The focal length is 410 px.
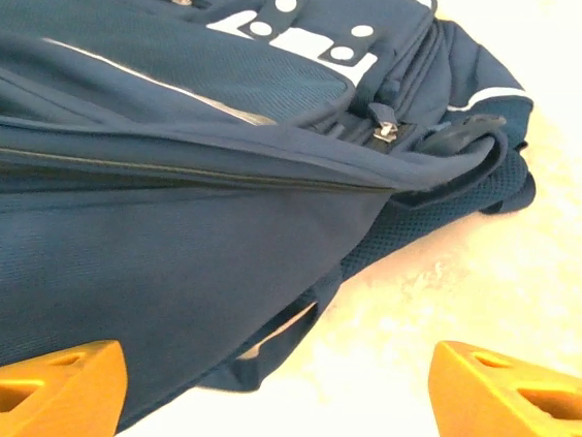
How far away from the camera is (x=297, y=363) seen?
27.4 cm

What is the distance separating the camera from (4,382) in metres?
0.071

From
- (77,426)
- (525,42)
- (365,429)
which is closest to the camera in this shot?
(77,426)

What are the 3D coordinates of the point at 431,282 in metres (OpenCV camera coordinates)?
(0.101, 0.046, 0.297)

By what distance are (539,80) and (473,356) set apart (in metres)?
0.371

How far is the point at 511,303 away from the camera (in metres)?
0.293

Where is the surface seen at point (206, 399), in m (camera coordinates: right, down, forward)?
(-0.055, 0.118, 0.263)

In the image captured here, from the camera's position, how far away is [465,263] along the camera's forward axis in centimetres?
30.3

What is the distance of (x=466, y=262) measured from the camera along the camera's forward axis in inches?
11.95

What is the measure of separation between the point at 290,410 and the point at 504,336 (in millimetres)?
154

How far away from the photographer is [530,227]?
1.033 feet

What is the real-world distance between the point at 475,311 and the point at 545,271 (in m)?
0.063

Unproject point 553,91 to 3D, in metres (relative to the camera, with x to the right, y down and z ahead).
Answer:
(0.231, -0.112, 0.363)

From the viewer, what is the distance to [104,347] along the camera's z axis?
8.5cm

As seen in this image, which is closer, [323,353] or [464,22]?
[323,353]

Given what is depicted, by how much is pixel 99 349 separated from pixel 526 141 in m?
0.353

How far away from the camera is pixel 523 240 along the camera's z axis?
12.25 inches

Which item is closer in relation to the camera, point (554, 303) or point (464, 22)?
point (554, 303)

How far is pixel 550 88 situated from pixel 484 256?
0.177 metres

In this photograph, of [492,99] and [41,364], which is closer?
[41,364]

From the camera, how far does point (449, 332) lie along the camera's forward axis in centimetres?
28.4

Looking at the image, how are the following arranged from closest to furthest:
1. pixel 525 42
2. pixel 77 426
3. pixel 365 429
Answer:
pixel 77 426 < pixel 365 429 < pixel 525 42

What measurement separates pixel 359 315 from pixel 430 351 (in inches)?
2.06
